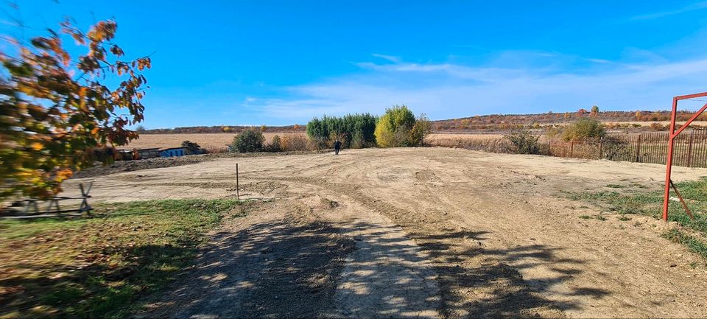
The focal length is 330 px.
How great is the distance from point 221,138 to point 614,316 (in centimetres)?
7697

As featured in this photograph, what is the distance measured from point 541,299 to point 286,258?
371cm

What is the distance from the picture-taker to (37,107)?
3428 millimetres

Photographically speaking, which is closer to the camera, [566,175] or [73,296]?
[73,296]

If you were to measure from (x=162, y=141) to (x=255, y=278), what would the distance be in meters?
69.4

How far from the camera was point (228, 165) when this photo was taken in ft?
74.6

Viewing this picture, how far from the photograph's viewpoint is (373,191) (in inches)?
470

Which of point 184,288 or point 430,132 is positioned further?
point 430,132

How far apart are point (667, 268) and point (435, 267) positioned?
129 inches

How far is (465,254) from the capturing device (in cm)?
551

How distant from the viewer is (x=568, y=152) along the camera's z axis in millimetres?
24406

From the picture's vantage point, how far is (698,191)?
10078 millimetres

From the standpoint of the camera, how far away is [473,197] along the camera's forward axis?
10.3 m

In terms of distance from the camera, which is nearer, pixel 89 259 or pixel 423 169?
pixel 89 259

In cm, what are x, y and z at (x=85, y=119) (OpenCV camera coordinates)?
(-342, -51, 425)

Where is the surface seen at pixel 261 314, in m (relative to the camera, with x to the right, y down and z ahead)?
(-1.04, 1.76, 3.78)

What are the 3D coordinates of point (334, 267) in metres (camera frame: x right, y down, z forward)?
(-0.29, 1.66, 5.10)

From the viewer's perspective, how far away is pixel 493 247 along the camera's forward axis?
5812 mm

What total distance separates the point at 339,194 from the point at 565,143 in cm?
2126

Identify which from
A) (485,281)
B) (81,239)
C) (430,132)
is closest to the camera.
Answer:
(485,281)

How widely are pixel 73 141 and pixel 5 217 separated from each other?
436 cm

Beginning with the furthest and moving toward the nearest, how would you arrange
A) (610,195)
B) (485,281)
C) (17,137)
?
(610,195), (485,281), (17,137)

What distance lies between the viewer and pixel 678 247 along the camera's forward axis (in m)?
5.46
